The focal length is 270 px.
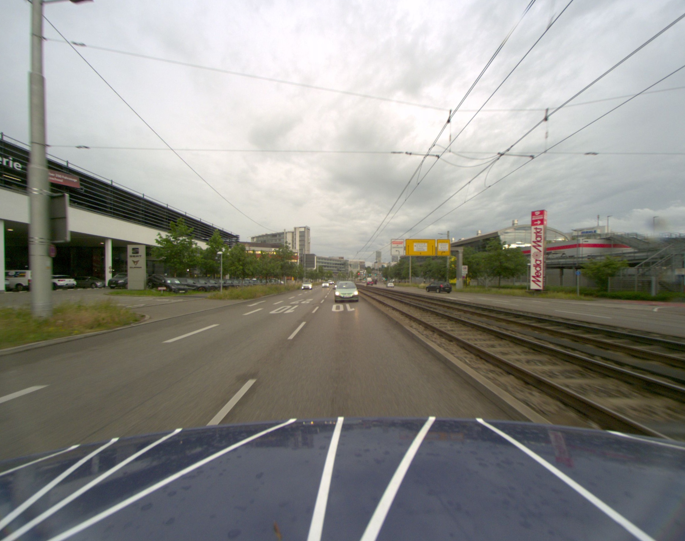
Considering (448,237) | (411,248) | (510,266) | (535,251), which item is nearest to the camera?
(535,251)

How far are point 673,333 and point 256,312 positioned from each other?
54.1 ft

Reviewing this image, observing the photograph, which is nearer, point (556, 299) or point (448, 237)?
point (556, 299)

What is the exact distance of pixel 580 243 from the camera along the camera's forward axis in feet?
187

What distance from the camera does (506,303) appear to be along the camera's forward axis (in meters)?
19.1

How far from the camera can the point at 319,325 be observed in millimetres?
10102

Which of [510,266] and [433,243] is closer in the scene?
[510,266]

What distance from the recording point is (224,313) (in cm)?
1538

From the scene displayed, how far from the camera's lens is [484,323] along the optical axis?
31.5 ft

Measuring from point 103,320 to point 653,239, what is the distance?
8248 centimetres

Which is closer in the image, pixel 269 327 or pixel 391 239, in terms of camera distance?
pixel 269 327

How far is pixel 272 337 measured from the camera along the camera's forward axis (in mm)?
8198

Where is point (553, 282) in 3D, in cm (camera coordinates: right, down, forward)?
(2946, 171, 3796)

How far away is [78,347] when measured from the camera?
25.0 ft

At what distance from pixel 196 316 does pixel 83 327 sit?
18.0 feet

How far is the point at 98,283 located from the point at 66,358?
33.8 metres

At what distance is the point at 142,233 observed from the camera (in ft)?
122

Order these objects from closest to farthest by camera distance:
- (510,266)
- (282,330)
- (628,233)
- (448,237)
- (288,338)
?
1. (288,338)
2. (282,330)
3. (510,266)
4. (448,237)
5. (628,233)

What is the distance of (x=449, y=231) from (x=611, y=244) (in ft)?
118

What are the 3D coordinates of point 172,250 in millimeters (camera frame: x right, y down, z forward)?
(-20132, -2345, 31970)

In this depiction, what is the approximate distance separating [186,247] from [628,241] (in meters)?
77.2

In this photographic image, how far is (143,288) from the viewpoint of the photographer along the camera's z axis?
89.0ft

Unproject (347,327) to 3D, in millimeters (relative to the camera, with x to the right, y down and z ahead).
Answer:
(154, 2024, 9439)
